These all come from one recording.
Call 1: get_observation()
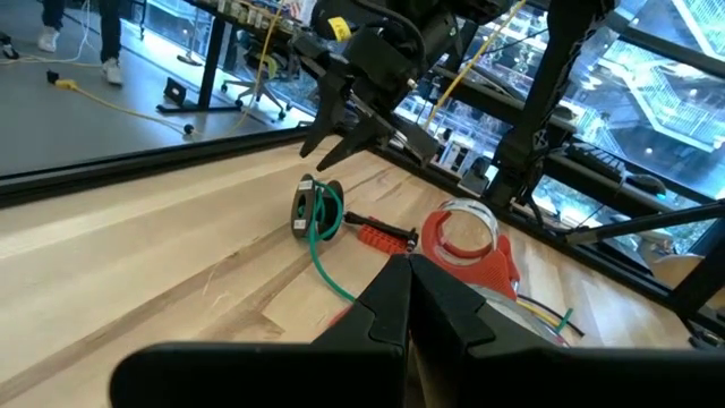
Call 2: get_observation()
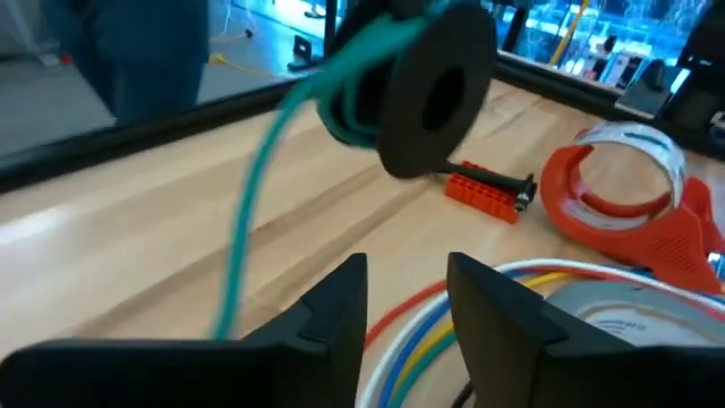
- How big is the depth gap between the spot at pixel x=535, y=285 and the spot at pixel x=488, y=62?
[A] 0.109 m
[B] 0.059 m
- [A] 0.109 m
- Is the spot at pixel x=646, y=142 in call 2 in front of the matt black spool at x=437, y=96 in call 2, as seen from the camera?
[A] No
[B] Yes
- [A] No
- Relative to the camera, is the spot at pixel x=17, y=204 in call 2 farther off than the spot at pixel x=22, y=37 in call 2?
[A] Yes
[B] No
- [B] No
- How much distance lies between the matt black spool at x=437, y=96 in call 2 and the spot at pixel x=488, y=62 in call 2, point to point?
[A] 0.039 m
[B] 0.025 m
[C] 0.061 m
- [B] 0.025 m
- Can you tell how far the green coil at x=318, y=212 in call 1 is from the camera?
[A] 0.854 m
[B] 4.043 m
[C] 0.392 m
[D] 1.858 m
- [C] 0.392 m
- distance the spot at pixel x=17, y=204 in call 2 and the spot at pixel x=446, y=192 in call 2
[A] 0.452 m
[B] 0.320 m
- [B] 0.320 m
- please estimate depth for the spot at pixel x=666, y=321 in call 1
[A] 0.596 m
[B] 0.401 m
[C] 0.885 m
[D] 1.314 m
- [A] 0.596 m
